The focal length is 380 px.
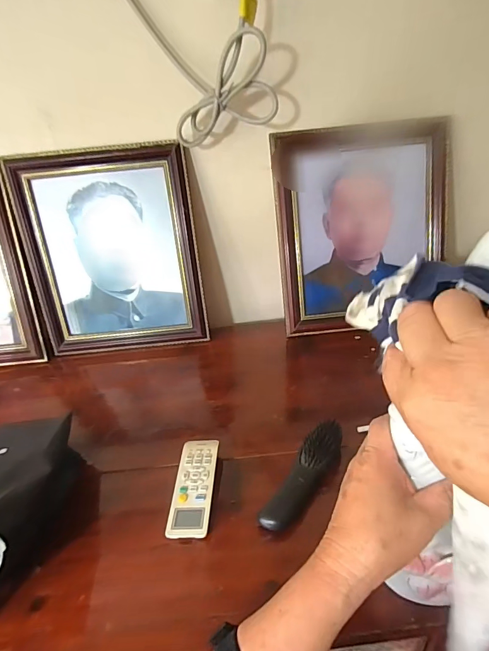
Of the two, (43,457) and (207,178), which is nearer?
(43,457)

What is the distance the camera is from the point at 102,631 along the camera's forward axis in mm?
343

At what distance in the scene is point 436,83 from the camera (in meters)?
0.763

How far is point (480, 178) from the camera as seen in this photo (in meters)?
0.782

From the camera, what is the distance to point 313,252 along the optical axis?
760 millimetres

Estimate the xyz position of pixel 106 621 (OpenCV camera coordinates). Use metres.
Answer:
(-0.133, 0.287, 0.352)

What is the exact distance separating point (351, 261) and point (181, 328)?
14.65 inches

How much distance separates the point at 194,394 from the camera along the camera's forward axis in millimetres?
932

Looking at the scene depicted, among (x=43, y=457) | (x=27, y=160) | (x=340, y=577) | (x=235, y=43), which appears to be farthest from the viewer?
(x=27, y=160)

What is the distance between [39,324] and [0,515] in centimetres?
51.5

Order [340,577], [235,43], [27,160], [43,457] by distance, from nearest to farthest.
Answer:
[340,577]
[43,457]
[235,43]
[27,160]

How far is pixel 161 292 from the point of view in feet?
2.586

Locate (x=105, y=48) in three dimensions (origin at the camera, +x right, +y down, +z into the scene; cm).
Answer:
(-22.5, -44.9, 67.1)

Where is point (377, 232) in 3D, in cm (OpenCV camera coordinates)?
(26.3, -18.0, 75.8)

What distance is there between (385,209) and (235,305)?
0.375 meters

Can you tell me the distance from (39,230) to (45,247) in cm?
3.3

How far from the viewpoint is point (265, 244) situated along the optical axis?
2.789 feet

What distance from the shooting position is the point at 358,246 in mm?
762

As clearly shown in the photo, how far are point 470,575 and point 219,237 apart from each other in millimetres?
721

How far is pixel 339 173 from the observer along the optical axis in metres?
0.731

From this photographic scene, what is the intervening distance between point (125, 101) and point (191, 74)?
0.125 m

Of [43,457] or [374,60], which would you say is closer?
[43,457]

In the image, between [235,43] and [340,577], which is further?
[235,43]
